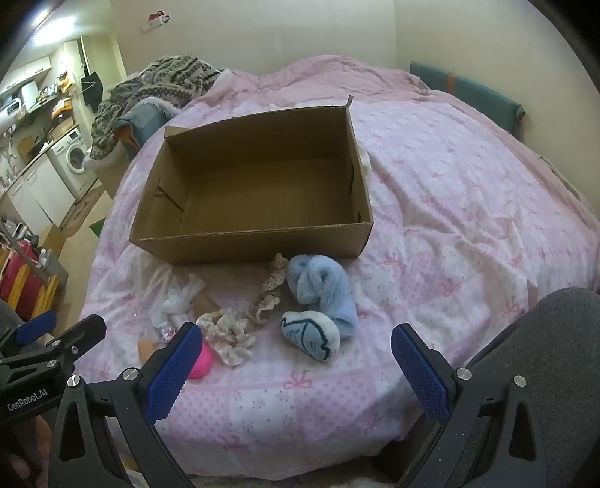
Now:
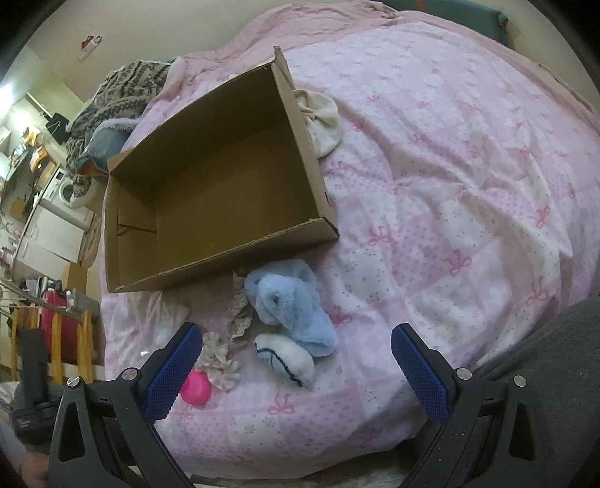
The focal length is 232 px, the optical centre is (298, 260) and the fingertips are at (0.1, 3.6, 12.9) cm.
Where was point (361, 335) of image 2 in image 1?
[374, 328]
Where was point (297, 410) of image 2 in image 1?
[315, 385]
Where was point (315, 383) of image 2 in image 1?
[334, 361]
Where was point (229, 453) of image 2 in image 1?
[224, 432]
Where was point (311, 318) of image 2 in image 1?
[345, 300]
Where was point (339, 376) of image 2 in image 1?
[356, 356]
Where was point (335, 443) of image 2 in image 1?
[345, 424]
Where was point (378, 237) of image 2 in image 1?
[391, 260]
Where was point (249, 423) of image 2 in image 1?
[259, 397]
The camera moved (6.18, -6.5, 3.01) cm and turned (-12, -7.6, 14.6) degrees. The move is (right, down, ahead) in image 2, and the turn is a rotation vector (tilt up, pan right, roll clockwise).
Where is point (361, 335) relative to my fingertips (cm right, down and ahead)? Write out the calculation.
Match in image 1: (374, 328)
Lens distortion: small
Without the rotation = (374, 328) rotated by (12, 7.6, -14.6) degrees = (416, 255)
Parallax in y = 255 - 335 = -80 px
Pixels from centre = 255 - 260 = -5 px
Depth = (focal length * move down - pixels from centre * move ahead) / parallax = (232 * (-6.5) - (-5) * 3.01) / (-80) = (-1508 - (-15.05)) / (-80) = -1492.95 / (-80) = 18.7 cm
Right of the camera ~ 5.5 cm
Down from the camera ~ 6.5 cm
From the fingertips = (right, down, depth) - fingertips = (5.5, 6.5, 18.7) - (0.1, 3.6, 12.9) = (5.4, 2.9, 5.8) cm
Would closing now pinch that exact spot? no
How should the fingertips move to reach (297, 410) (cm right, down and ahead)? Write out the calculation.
Match in image 1: (315, 385)
Lens distortion: too large to triangulate
Depth ~ 16.3 cm
Right of the camera ~ 0.0 cm
Down from the camera ~ 12.5 cm
From the fingertips = (right, down, depth) - fingertips = (0.0, 12.5, 16.3) - (0.1, 3.6, 12.9) = (-0.1, 8.9, 3.4) cm
Would closing now pinch that exact spot? no
